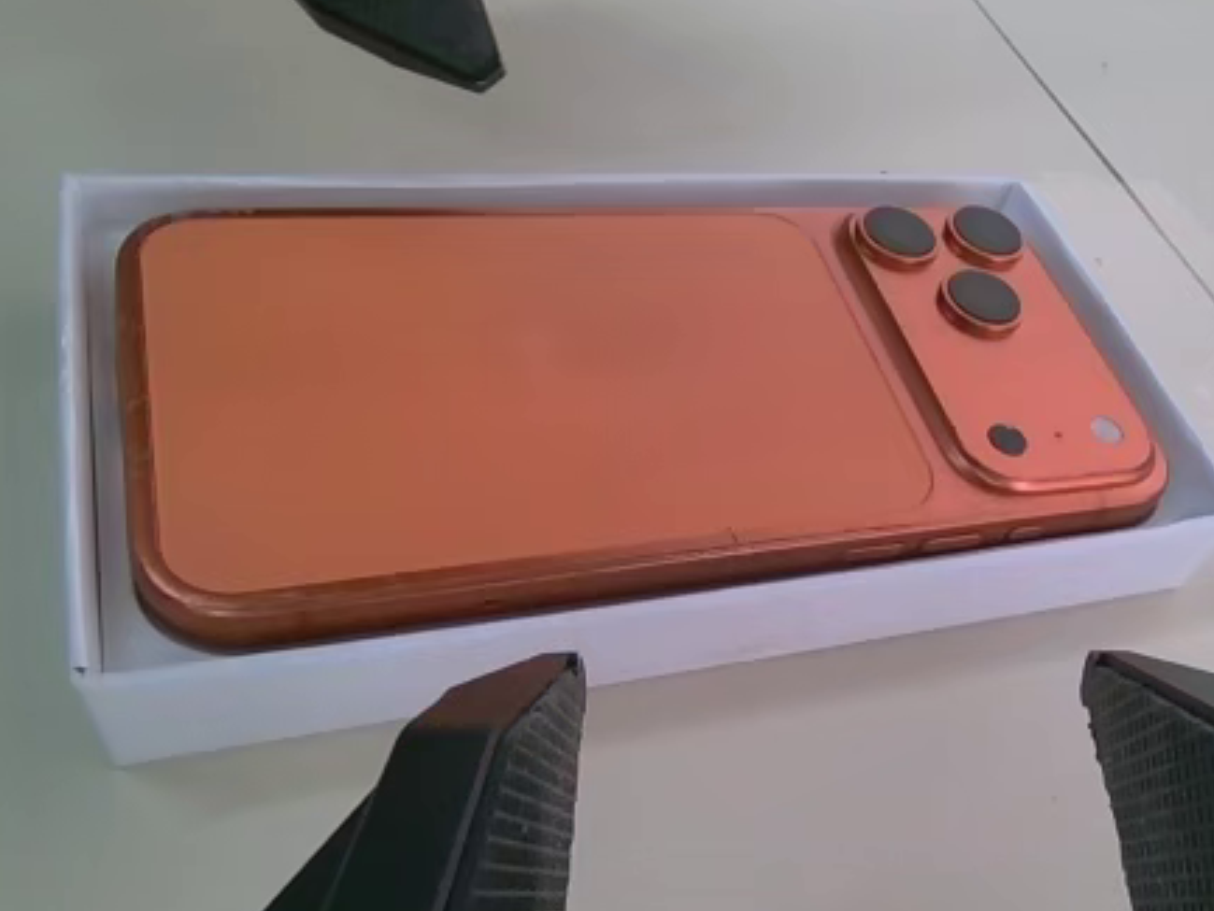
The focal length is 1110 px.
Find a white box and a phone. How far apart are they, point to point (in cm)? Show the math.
White box: at (166, 699), depth ≈ 13.9 cm
Phone: at (901, 365), depth ≈ 20.1 cm
Gap across the image ≈ 11.6 cm
Depth gap = 20.1 − 13.9 = 6.2 cm
Total distance = √(gap across the image² + depth gap²) = √(11.6² + 6.2²) = 13.2 cm
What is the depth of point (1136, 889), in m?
0.091
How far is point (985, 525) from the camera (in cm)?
18.5
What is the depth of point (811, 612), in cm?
17.6
